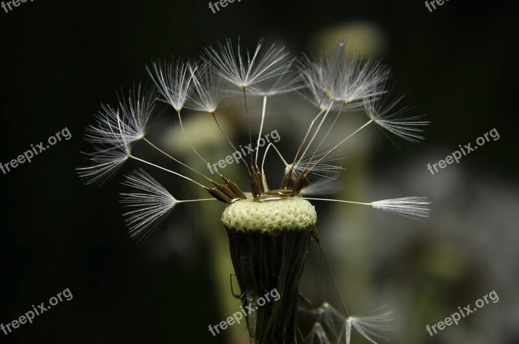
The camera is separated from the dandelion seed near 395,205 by 74 mm.
